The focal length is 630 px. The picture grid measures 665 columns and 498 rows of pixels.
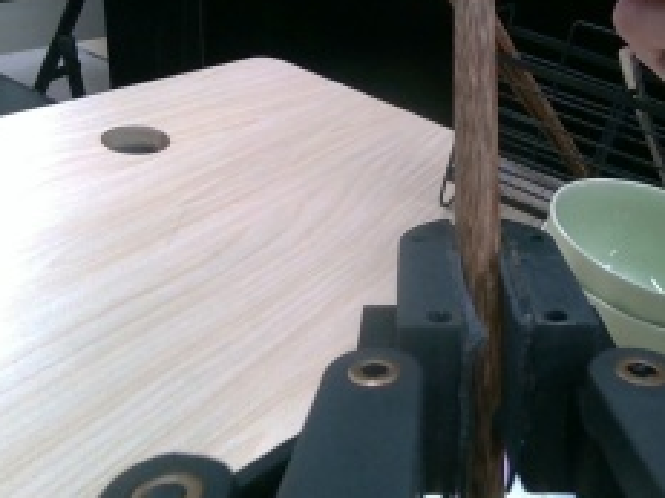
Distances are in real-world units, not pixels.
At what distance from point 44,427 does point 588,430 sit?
26.5 cm

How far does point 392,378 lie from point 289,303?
298 millimetres

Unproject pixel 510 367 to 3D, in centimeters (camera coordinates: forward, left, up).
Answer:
(8.1, -2.4, -1.6)

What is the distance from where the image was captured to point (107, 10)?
1460 millimetres

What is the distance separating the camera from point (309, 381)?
0.319 meters

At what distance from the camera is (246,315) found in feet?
1.158

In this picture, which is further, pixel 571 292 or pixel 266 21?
pixel 266 21

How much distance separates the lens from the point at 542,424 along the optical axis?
0.248 feet

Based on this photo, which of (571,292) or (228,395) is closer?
(571,292)

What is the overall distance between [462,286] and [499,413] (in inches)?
0.71

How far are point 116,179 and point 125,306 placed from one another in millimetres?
135

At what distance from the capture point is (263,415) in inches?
11.73

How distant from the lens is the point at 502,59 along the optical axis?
1.319ft

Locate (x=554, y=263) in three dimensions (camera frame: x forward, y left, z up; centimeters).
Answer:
(8.9, -3.3, -0.2)

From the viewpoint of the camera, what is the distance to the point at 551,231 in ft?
1.051

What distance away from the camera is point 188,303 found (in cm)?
35.5

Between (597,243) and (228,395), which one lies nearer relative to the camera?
(228,395)

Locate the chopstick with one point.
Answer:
(473, 105)
